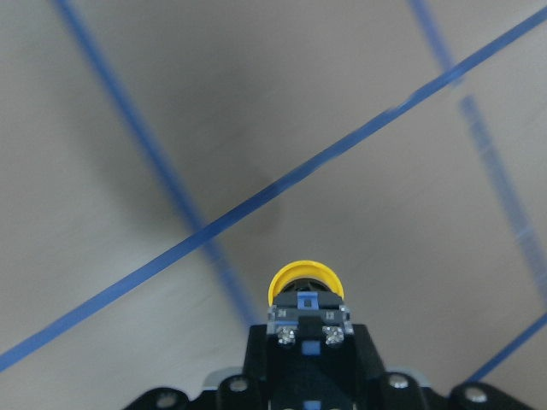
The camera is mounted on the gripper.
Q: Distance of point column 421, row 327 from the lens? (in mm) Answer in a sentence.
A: Seen from the camera, point column 421, row 327 lies at a depth of 324 mm.
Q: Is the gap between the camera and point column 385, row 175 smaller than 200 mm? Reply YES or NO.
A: NO
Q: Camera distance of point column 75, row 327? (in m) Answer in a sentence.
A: From the lens, point column 75, row 327 is about 0.273 m away.
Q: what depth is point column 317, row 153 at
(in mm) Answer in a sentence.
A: Point column 317, row 153 has a depth from the camera of 301 mm.
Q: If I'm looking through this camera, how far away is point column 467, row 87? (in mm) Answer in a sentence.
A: Looking through the camera, point column 467, row 87 is about 321 mm away.
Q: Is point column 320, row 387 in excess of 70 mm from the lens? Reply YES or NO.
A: YES
